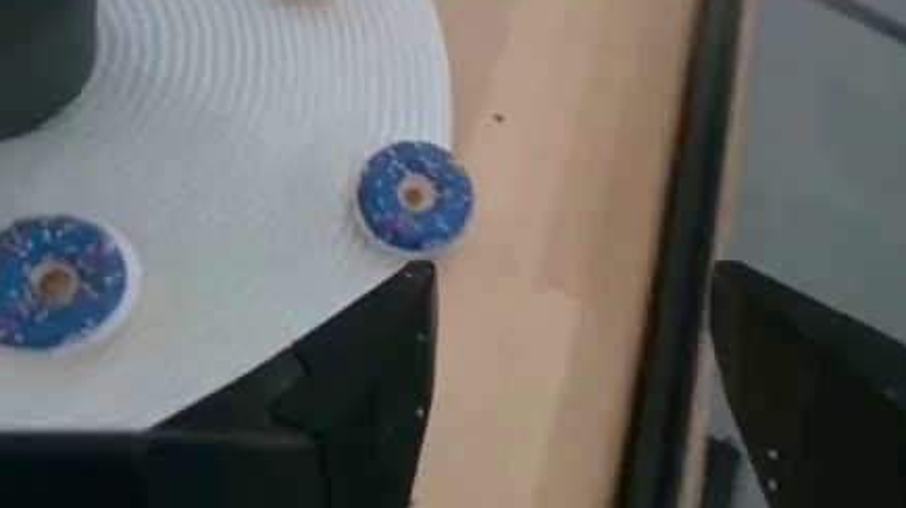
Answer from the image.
do i go right to grab the small donut near (55, 269)? (yes/no) Answer: No.
Give the lateral move that would center the gripper on the blue donut near (417, 192). (Unit: centimeters) Answer: Close to 4.3 cm to the left.
How far ahead along the tool axis is the blue donut near (417, 192) from the TCP? (Unit: centimeters) Answer: 16.0 cm.
what's the forward distance to the small donut near (55, 269) from the fingertips along the gripper's pointing direction
(Unit: centimeters) Answer: Close to 10.1 cm.
